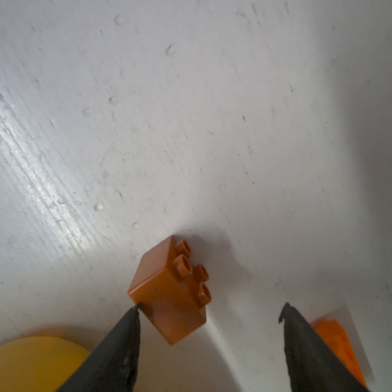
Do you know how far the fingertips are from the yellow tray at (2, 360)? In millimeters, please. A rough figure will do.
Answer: 100 mm
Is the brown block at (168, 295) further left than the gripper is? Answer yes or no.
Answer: yes
